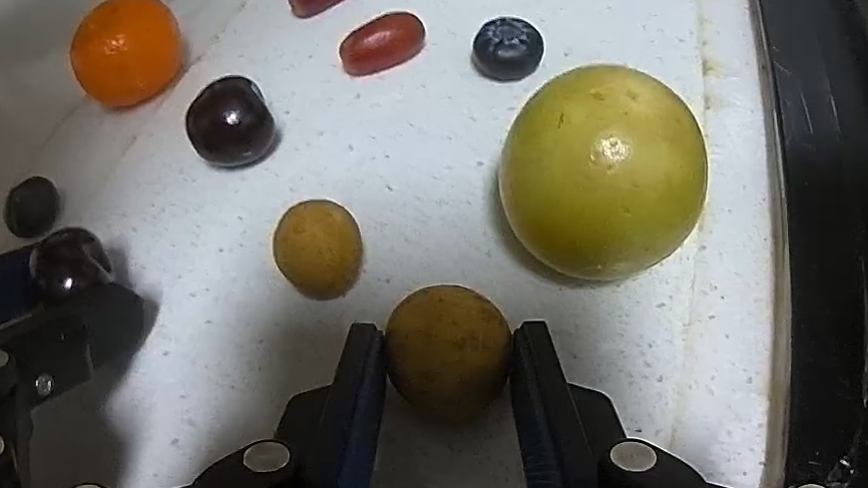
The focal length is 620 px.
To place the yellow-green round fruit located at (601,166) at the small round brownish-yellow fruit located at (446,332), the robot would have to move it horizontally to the left in the image.
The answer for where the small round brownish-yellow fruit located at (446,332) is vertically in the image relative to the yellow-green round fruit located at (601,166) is down.
